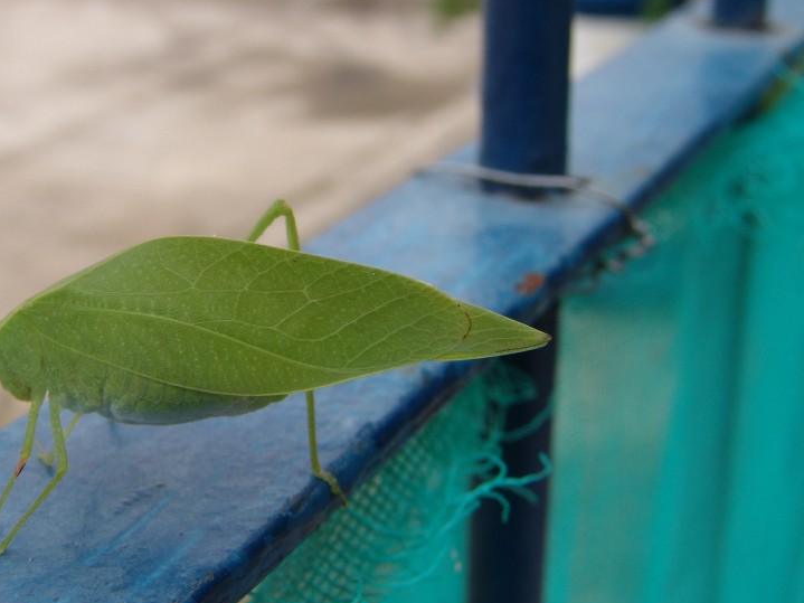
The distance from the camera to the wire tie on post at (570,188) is 197 mm.
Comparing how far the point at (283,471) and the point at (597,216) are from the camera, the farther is the point at (597,216).
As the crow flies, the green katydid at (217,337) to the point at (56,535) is 21 mm.
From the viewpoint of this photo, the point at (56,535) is 140 mm away.
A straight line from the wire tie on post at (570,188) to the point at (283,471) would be 68 mm long.
